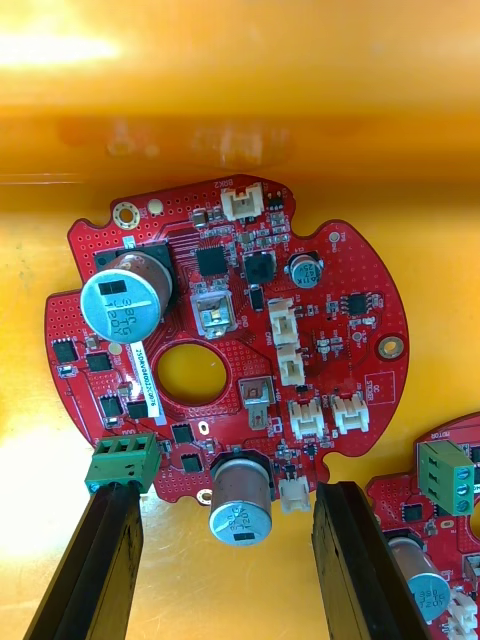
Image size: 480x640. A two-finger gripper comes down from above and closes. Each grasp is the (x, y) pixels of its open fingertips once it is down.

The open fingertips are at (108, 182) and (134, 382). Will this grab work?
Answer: Yes

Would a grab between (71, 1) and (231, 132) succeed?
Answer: No

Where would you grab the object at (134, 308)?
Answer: [[56, 242], [200, 332]]

